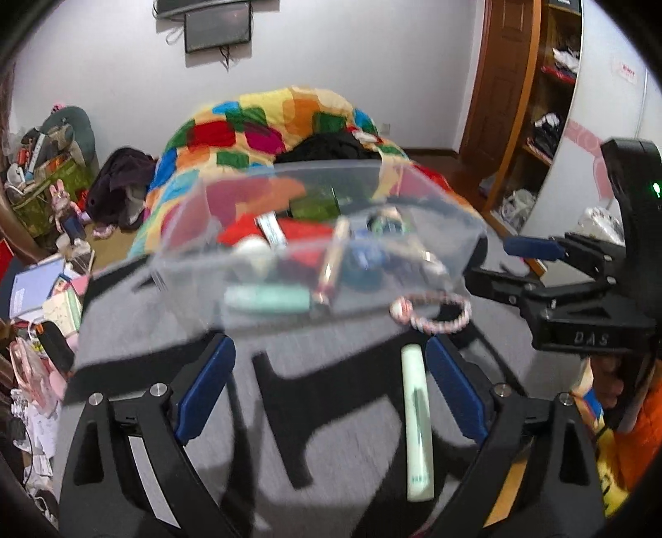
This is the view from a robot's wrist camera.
estimated 3D distance, point 331,107 to point 122,290:
0.9 meters.
estimated 3D distance, point 388,57 to point 294,58:
0.7 meters.
estimated 3D distance, point 496,135 to point 369,123:
1.5 meters.
farther item, point 455,137 vs point 294,58:
Point 455,137.
farther item, point 388,57 vs point 331,107:
Point 388,57.
